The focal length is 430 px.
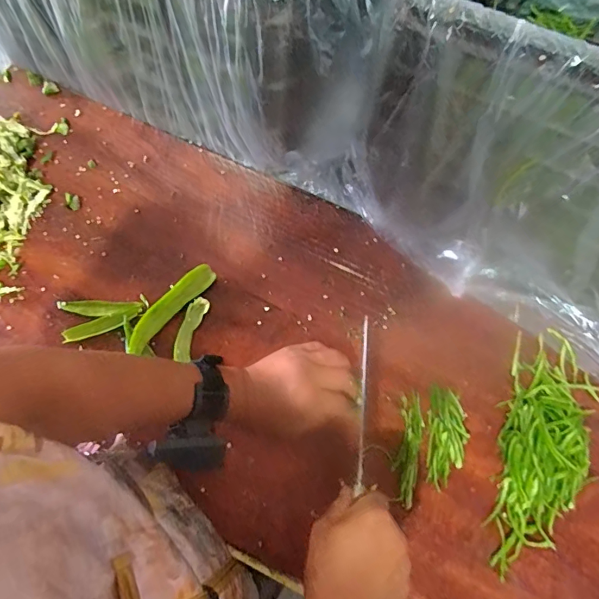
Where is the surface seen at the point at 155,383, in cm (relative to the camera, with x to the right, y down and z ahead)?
(-12.6, 7.2, 37.1)

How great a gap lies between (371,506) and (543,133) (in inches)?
12.64

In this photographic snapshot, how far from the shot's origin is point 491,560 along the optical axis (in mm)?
462

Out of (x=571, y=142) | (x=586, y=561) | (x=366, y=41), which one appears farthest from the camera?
(x=586, y=561)

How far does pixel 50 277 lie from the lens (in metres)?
0.490

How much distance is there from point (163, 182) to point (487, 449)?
49.1cm

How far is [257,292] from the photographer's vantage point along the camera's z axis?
51.1 cm

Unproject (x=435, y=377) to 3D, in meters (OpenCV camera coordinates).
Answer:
(0.154, 0.087, 0.505)

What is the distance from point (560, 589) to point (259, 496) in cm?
31.9

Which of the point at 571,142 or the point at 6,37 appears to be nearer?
the point at 571,142

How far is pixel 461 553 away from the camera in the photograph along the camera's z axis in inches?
18.37

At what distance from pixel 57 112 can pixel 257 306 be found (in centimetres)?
37.1

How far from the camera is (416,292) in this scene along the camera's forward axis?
1.693 feet

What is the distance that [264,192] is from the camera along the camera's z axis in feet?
1.770

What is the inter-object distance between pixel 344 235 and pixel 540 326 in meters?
0.245

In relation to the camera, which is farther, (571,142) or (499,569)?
(499,569)

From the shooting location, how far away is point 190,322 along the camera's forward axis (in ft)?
1.608

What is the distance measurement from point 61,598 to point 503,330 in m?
0.477

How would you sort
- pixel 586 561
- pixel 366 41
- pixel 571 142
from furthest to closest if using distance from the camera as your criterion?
pixel 586 561 → pixel 366 41 → pixel 571 142

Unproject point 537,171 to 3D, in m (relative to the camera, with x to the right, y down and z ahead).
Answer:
(0.197, -0.107, 0.365)

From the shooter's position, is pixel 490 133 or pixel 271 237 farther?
pixel 271 237

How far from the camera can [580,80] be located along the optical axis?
0.290 metres

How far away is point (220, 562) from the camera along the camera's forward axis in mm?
372
